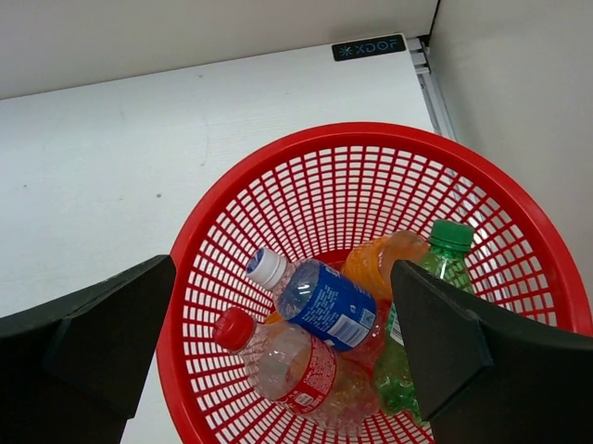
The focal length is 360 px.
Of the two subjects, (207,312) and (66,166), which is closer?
(207,312)

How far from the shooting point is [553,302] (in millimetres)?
219

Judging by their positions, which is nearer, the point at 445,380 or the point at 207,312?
the point at 445,380

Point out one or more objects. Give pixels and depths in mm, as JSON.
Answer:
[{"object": "red-label bottle", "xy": [296, 365], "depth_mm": 262}, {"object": "blue-label bottle", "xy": [329, 305], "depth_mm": 292}, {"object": "black label plate", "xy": [370, 48], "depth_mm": 561}, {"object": "green bottle", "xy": [445, 254], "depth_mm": 256}, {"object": "bin", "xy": [371, 133], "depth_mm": 259}, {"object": "orange bottle", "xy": [384, 259], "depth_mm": 322}]

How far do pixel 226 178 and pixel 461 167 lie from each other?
0.539 ft

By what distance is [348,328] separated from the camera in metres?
0.30

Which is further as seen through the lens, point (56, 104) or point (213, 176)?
point (56, 104)

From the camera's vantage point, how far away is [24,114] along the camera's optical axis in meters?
0.57

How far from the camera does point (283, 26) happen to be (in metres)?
0.53

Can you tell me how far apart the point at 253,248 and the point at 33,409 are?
0.845 feet

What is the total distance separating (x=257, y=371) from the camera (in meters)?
0.26

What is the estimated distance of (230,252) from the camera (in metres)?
0.30

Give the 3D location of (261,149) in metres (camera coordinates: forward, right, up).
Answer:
(0.264, -0.025, 0.057)

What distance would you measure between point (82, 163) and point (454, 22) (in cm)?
57.3

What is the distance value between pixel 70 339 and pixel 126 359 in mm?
31

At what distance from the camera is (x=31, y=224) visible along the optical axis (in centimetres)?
50.8

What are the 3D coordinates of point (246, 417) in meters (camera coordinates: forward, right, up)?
(0.252, -0.036, -0.133)

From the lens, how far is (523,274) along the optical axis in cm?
24.3
